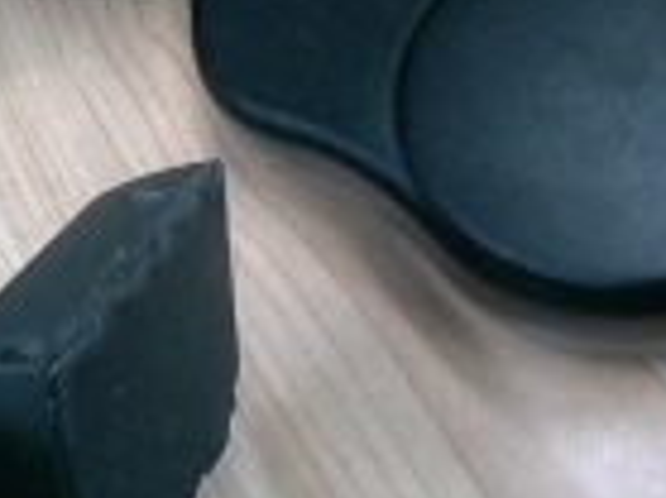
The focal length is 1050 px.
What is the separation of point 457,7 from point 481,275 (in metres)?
0.030

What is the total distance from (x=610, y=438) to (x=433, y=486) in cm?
1.8

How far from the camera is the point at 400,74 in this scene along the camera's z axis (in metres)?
0.111

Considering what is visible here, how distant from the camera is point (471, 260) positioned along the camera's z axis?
0.102 metres

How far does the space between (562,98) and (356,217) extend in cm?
2.9

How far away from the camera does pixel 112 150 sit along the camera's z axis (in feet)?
0.439

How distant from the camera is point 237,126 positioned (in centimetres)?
13.1

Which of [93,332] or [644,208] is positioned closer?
[93,332]

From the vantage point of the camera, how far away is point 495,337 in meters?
0.110

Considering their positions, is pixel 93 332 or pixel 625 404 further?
pixel 625 404

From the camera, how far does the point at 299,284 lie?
4.69 inches

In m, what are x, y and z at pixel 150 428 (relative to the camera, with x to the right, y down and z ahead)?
(-0.012, 0.012, 0.077)

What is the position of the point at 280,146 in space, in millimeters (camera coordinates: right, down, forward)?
(-5, -11, 116)

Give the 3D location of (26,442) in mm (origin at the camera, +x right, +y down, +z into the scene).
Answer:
(-18, 11, 66)

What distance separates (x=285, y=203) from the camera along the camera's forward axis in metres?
0.124

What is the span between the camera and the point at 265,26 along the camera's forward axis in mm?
120

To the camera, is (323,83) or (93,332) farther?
(323,83)

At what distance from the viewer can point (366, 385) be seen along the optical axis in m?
0.112

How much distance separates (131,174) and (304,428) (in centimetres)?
4.0

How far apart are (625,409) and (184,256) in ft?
0.159

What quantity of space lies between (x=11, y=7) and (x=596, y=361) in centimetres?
9.4
